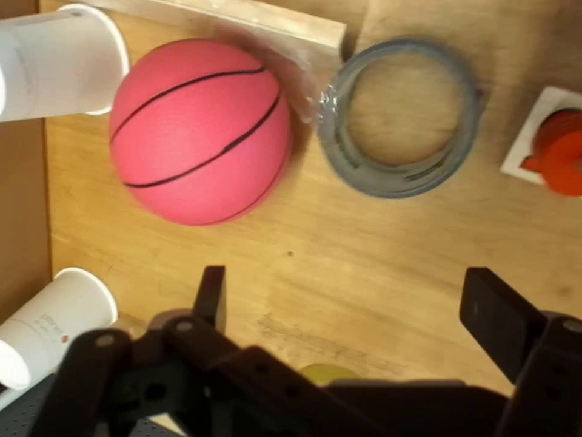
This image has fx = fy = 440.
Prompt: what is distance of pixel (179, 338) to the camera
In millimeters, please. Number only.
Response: 108

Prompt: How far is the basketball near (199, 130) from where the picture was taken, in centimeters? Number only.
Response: 24.6

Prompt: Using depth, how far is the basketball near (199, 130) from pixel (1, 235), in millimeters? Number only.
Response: 274

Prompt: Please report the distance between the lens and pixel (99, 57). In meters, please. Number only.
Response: 0.331

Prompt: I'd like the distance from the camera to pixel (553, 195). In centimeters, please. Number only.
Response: 29.7

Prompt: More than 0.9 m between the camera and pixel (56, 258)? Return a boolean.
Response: false

